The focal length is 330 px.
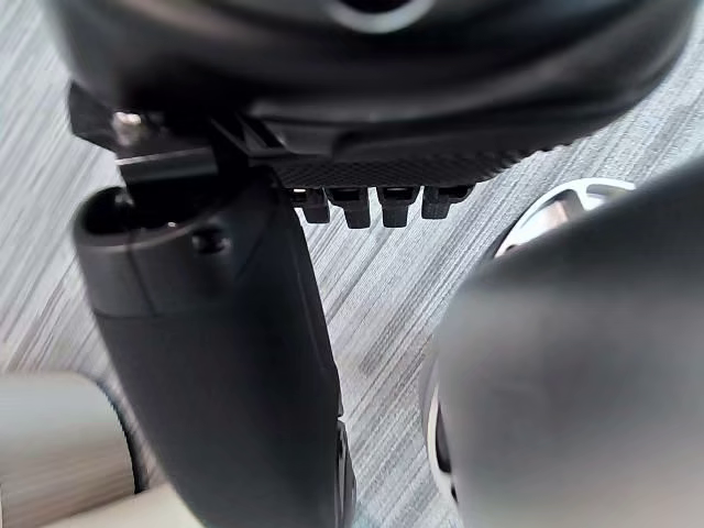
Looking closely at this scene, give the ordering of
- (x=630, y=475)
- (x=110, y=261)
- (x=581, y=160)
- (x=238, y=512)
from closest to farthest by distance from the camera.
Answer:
(x=110, y=261)
(x=238, y=512)
(x=630, y=475)
(x=581, y=160)

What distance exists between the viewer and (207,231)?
0.159 feet

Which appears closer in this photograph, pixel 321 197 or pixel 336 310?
pixel 321 197

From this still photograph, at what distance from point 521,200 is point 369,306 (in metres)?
0.310

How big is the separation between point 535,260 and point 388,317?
18.05 inches

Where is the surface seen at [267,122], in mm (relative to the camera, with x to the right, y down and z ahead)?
(-14, -22, 51)

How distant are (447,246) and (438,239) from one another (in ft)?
0.067

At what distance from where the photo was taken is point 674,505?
0.081 m

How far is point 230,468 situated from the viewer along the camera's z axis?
0.065m

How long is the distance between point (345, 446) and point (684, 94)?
70.8cm

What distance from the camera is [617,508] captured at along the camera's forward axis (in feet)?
0.313

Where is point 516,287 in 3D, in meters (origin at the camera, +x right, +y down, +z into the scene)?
(0.062, 0.008, 0.132)

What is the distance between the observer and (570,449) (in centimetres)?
10.9

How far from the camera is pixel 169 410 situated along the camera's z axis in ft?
0.193

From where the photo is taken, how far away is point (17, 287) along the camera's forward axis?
2.865 ft

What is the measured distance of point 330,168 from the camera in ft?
0.219

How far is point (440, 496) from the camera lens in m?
0.502

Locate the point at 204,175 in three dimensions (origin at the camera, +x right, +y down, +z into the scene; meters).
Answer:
(-0.023, -0.014, 0.050)

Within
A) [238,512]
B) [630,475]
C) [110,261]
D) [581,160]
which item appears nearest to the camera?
[110,261]

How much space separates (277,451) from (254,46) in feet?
0.226

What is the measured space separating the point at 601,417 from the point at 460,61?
11.1 cm

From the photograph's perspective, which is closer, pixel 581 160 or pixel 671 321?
pixel 671 321

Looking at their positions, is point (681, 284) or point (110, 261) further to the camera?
point (681, 284)
